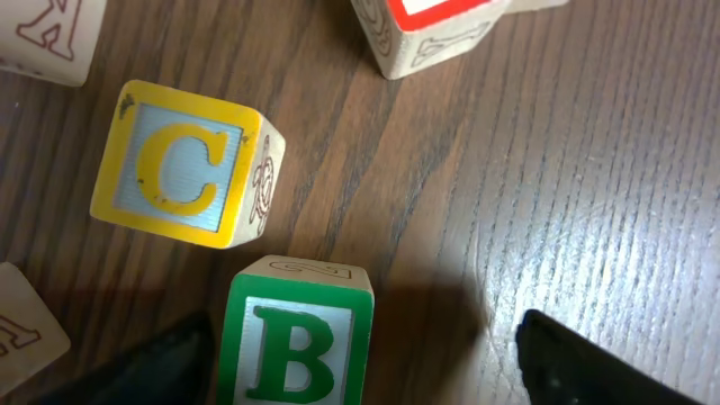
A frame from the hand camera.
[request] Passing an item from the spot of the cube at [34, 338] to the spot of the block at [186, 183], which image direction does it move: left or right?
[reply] right
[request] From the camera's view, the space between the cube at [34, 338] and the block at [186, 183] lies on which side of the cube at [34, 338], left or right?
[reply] right
